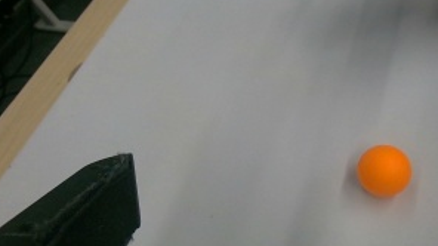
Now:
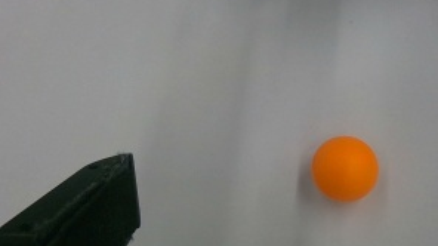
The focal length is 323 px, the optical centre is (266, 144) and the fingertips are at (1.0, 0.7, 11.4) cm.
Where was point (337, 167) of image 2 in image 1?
[377, 167]
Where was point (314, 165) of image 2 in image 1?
[359, 165]
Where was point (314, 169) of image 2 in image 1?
[358, 169]
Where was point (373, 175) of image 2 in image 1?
[407, 176]
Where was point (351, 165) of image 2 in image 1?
[388, 166]
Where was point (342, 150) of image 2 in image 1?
[382, 155]
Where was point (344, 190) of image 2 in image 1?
[381, 183]
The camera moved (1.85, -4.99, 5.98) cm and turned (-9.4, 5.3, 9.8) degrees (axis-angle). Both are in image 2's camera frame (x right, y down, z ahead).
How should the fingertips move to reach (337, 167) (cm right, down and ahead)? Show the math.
Match in image 1: (377, 167)
Lens distortion: small
With the camera's turn undone = (377, 167) rotated by (9.4, -5.3, -9.8) degrees = (343, 98)
Disparity in y = 98 - 167 = -69 px
Pixels from centre = 98 - 144 = -46 px
Depth = (focal length * move down - pixels from centre * move ahead) / disparity = (323 * (-4.99) - (-46) * 5.98) / (-69) = (-1611.77 - (-275.08)) / (-69) = -1336.69 / (-69) = 19.4 cm
Right of the camera = (x - centre x) * depth / focal length = (337 - 266) * 19.4 / 323 = 4.3 cm
Down from the camera = (y - centre y) * depth / focal length = (167 - 144) * 19.4 / 323 = 1.4 cm
From the fingertips = (right, down, depth) - fingertips = (4.3, 1.4, 19.4) - (1.0, 0.7, 11.4) = (3.3, 0.7, 8.0) cm
Between the fingers? no
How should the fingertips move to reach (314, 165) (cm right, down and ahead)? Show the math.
Match in image 1: (359, 165)
Lens distortion: small
With the camera's turn undone = (359, 165) rotated by (9.4, -5.3, -9.8) degrees = (326, 99)
Disparity in y = 99 - 165 = -66 px
Pixels from centre = 99 - 144 = -45 px
Depth = (focal length * move down - pixels from centre * move ahead) / disparity = (323 * (-4.99) - (-45) * 5.98) / (-66) = (-1611.77 - (-269.1)) / (-66) = -1342.67 / (-66) = 20.3 cm
Right of the camera = (x - centre x) * depth / focal length = (314 - 266) * 20.3 / 323 = 3.0 cm
Down from the camera = (y - centre y) * depth / focal length = (165 - 144) * 20.3 / 323 = 1.3 cm
From the fingertips = (right, down, depth) - fingertips = (3.0, 1.3, 20.3) - (1.0, 0.7, 11.4) = (2.0, 0.6, 8.9) cm
Between the fingers? no
